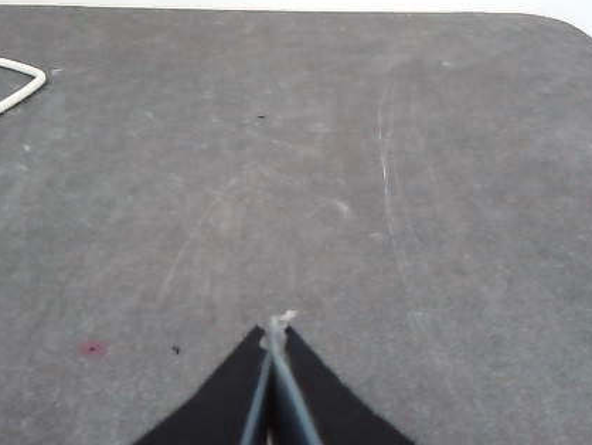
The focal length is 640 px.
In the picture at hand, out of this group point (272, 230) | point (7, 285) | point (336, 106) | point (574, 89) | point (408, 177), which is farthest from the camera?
point (574, 89)

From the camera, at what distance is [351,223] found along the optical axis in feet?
1.235

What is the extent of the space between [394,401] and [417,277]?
8.7 cm

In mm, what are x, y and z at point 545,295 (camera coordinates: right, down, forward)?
(128, 38, 333)

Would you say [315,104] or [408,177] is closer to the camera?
[408,177]

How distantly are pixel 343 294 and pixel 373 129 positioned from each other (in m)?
0.194

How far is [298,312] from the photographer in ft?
1.018

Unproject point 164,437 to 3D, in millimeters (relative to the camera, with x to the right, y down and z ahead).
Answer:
(-17, 29, 85)

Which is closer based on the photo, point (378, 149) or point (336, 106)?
point (378, 149)

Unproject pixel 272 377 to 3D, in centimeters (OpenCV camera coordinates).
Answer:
(-0.4, 2.7, 11.0)

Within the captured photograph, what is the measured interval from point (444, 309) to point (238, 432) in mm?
247

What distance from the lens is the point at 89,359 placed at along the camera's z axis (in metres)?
0.277

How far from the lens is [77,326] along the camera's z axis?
0.293 meters

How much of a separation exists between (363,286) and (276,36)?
1.302ft

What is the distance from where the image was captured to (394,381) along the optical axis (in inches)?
10.95

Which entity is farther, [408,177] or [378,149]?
[378,149]

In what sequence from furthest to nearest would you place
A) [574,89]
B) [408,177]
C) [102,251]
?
[574,89] → [408,177] → [102,251]

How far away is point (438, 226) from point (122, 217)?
0.607 feet

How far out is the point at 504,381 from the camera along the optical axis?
28.3cm

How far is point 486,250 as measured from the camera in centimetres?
36.2

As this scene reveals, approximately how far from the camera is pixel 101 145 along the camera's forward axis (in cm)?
43.6

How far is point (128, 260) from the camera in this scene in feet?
1.100

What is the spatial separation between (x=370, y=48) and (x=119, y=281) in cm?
40.6
